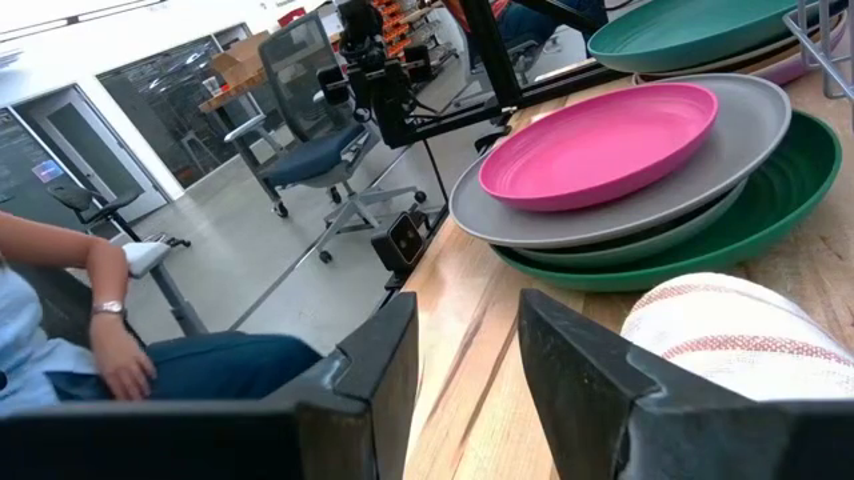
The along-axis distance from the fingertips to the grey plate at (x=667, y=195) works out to 0.185 m.
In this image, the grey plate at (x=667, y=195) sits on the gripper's right.
